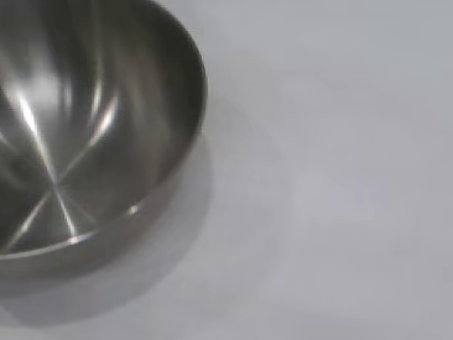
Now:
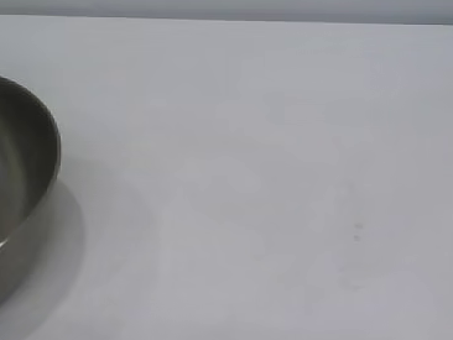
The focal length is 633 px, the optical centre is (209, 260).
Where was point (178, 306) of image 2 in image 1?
[303, 293]
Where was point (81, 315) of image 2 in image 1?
[196, 284]
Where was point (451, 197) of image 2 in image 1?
out of view
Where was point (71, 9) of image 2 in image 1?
out of view
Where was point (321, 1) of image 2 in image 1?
out of view
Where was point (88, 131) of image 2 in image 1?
[230, 60]
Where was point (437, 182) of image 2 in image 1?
out of view
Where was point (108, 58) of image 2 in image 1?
out of view
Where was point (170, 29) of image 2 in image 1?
out of view
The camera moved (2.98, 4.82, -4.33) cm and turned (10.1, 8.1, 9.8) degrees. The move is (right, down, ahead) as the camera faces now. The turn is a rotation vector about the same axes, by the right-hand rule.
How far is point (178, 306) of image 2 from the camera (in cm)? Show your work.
Same point in image 1: (303, 293)
Lens distortion: small
Without the rotation = (303, 293) rotated by (-10.1, -8.1, -9.8) degrees = (228, 396)
Disparity in y = 396 − 306 = 90 px
Pixels from centre = 396 − 260 = 136 px
Depth = (focal length × move down − pixels from centre × move ahead) ÷ disparity = (633 × 4.82 − 136 × (-4.33)) ÷ 90 = (3051.06 − (-588.88)) ÷ 90 = 3639.94 ÷ 90 = 40.4 cm
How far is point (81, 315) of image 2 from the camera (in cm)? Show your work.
Same point in image 1: (196, 284)
Lens distortion: small
Without the rotation = (196, 284) rotated by (-10.1, -8.1, -9.8) degrees = (119, 408)
Disparity in y = 408 − 315 = 93 px
Pixels from centre = 408 − 260 = 148 px
Depth = (focal length × move down − pixels from centre × move ahead) ÷ disparity = (633 × 4.82 − 148 × (-4.33)) ÷ 93 = (3051.06 − (-640.84)) ÷ 93 = 3691.9 ÷ 93 = 39.7 cm
